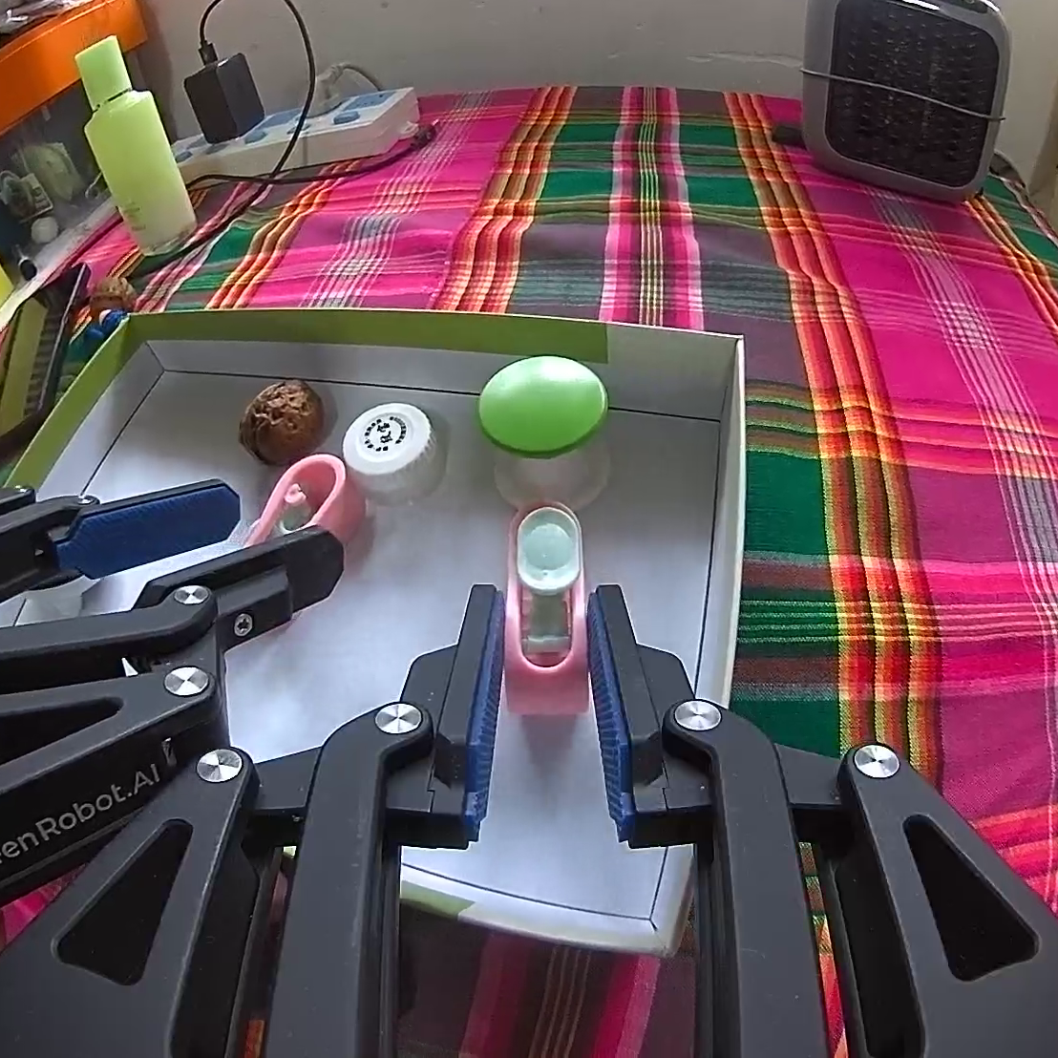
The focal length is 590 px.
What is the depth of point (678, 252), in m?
0.229
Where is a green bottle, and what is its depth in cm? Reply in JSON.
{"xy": [135, 147], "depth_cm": 25.8}
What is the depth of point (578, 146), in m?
0.318
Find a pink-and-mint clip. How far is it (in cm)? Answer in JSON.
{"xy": [545, 610], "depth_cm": 12.3}
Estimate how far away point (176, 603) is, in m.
0.091
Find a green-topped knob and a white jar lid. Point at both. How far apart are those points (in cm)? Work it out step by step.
Green-topped knob: pixel (540, 405), depth ~ 14.8 cm
White jar lid: pixel (390, 443), depth ~ 16.2 cm
Gap in the image plane ~ 4.3 cm
Depth gap = 16.2 - 14.8 = 1.4 cm
Straight-line distance = sqrt(gap in the image plane**2 + depth gap**2) = sqrt(4.3**2 + 1.4**2) = 4.5 cm
